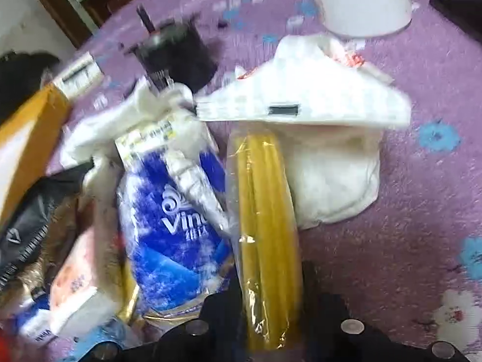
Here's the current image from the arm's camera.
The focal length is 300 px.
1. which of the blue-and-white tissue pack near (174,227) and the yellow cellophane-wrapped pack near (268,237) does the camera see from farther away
the blue-and-white tissue pack
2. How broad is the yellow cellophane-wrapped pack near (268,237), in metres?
0.021m
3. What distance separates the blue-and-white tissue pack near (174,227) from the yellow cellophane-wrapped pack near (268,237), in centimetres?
4.4cm
